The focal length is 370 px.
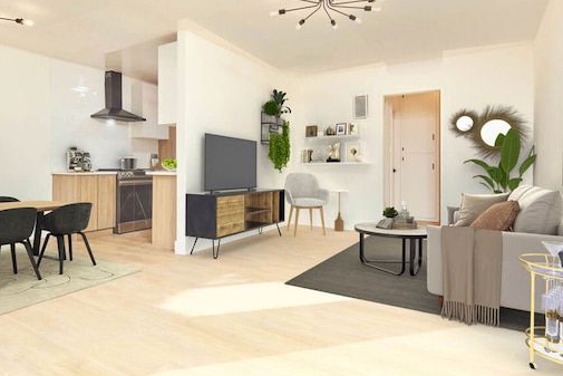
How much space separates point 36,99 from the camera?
527 centimetres

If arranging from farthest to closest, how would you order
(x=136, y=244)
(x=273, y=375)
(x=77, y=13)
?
(x=136, y=244)
(x=77, y=13)
(x=273, y=375)

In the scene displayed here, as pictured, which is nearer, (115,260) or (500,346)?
(500,346)

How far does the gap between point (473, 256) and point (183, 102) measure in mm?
3462

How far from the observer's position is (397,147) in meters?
7.64

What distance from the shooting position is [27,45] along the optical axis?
4889 millimetres

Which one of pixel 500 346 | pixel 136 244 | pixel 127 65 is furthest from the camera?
pixel 127 65

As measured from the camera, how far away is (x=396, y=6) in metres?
4.03

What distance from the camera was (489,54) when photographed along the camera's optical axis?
5.57 metres

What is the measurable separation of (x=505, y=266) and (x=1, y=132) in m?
5.97

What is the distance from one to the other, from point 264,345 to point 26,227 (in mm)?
2388

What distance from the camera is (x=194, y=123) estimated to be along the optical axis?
15.0 feet

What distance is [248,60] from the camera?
18.6 feet

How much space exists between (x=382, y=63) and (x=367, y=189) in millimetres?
2132

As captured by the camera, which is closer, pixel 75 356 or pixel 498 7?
pixel 75 356

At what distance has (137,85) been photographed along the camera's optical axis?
669 centimetres

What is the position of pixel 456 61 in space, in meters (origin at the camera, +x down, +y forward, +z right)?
(-1.94, 5.79, 2.68)

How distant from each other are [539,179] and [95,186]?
6221mm

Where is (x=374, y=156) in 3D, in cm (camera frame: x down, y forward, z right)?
(-54, 645, 158)

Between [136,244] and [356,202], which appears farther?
[356,202]

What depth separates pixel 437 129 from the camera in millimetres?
7302

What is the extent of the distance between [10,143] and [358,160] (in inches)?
213

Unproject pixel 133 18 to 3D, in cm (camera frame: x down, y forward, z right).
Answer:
(-197, 415, -173)
